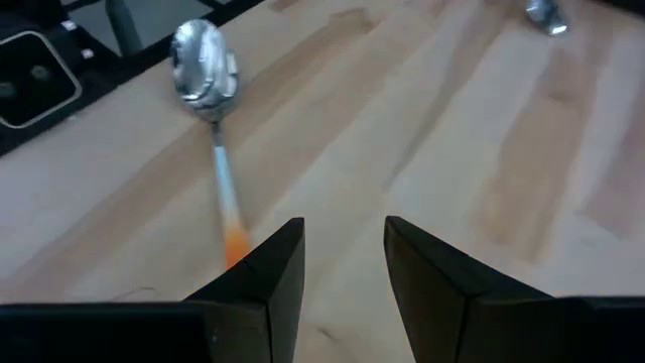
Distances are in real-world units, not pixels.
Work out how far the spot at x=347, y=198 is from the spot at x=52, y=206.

Just about 15.8 cm.

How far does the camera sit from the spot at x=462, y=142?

Approximately 21.8 cm.

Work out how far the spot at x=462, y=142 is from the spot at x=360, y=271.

I'd say 11.6 cm.

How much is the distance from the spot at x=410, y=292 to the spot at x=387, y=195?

Somewhere around 10.3 cm.

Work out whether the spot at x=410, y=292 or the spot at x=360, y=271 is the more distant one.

the spot at x=360, y=271

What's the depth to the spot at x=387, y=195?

Close to 19.1 cm.

